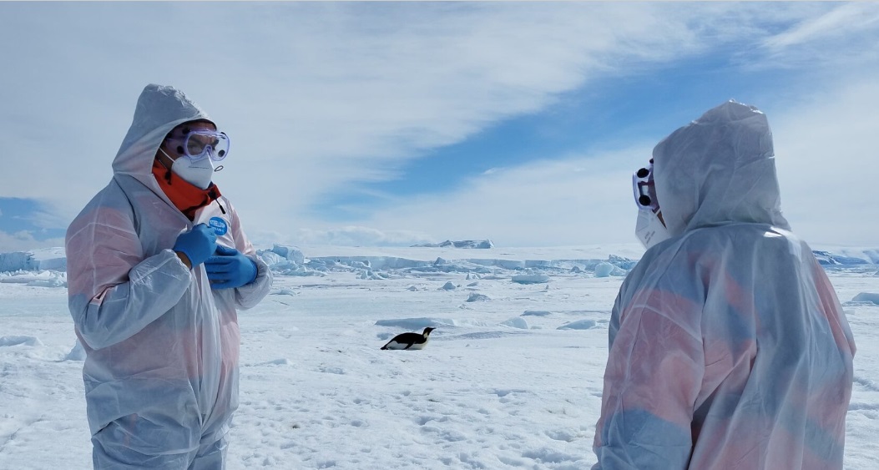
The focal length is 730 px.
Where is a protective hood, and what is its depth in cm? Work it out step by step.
Location: (718, 170)
Opposite edges: (662, 209), (771, 137)
Span in the image = √((771 − 662)² + (209 − 137)²) = 131 px
Physical span ≈ 33.1 cm
Depth = focal length × physical span ÷ span in the image = 730 × 33.1 ÷ 131 = 184.5 cm
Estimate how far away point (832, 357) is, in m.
1.804
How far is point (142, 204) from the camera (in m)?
2.363
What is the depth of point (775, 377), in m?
1.716
